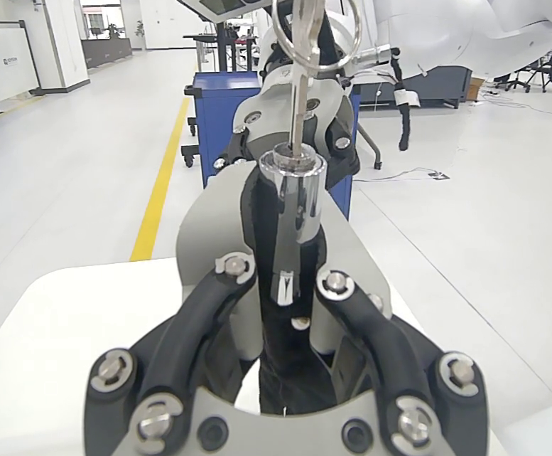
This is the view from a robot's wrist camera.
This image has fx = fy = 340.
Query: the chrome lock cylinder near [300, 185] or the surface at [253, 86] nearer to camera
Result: The chrome lock cylinder near [300, 185]
